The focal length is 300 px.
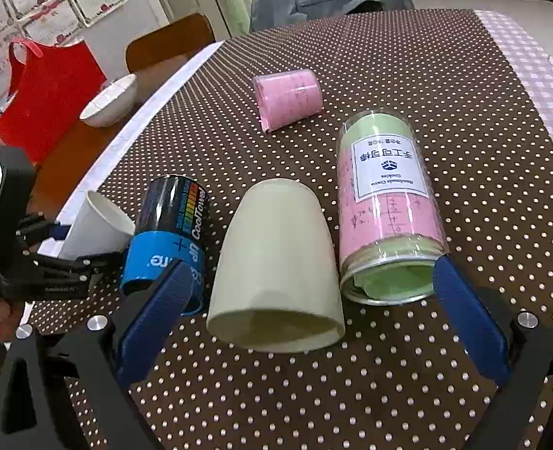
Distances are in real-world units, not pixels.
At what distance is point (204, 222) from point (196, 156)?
0.488 feet

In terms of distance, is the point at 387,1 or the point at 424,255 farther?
the point at 387,1

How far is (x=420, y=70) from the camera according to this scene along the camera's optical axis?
0.32 metres

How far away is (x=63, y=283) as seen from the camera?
0.663 feet

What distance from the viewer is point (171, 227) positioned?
22.3cm

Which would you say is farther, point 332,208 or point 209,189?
point 209,189

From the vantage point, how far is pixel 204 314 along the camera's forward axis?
0.24m

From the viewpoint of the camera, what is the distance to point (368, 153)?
0.608ft

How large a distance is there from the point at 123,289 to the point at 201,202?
0.332 feet

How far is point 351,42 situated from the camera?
432 mm

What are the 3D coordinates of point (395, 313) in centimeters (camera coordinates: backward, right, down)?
(-18.6, 7.7, 6.2)

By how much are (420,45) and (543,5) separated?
3.42 m

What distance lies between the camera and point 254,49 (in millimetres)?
548

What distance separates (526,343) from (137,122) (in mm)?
613

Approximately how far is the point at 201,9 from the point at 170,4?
0.26 m

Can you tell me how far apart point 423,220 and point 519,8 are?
337.4cm

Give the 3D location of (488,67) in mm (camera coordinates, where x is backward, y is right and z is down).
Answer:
(-283, 277, -197)

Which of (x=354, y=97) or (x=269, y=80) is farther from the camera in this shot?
(x=354, y=97)

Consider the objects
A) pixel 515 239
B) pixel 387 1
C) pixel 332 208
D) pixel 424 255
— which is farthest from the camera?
pixel 387 1

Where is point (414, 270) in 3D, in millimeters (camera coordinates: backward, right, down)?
(-177, 86, 31)

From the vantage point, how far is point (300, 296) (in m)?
0.14

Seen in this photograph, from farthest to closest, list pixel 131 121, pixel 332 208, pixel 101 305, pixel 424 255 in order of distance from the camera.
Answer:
pixel 131 121, pixel 101 305, pixel 332 208, pixel 424 255

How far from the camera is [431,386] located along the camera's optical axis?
14.8 centimetres
